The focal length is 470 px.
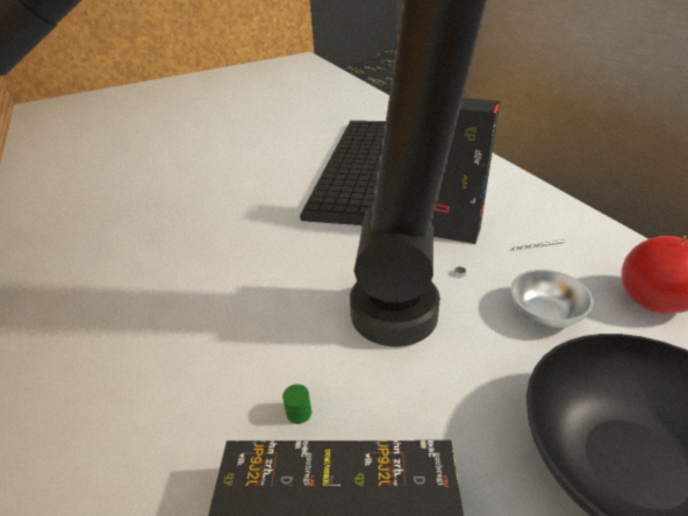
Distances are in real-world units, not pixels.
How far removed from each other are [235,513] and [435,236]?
42.6cm

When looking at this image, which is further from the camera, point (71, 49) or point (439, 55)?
point (71, 49)

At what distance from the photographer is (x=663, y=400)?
1.327ft

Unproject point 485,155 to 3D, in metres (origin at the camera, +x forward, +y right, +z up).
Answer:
(0.545, 0.163, 0.119)

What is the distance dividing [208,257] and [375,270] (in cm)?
28.7

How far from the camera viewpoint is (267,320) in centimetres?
52.9

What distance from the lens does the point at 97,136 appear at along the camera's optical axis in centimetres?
99.1

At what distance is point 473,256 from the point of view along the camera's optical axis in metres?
0.602

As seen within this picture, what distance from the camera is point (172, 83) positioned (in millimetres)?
1263

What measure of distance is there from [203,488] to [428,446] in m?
0.184

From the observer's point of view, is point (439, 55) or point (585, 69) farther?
point (585, 69)

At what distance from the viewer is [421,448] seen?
35.3 cm

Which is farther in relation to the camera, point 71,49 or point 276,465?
point 71,49

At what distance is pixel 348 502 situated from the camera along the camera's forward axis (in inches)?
12.73

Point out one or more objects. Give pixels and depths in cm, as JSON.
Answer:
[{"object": "bowl", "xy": [551, 298], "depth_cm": 52.6}, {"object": "cylinder", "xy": [296, 403], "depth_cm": 40.6}, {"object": "keyboard", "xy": [348, 177], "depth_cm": 75.3}]

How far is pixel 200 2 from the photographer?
1.250 metres

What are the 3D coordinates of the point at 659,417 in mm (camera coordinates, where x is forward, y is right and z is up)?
(400, 270, -137)

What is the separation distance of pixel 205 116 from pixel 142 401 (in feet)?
2.494
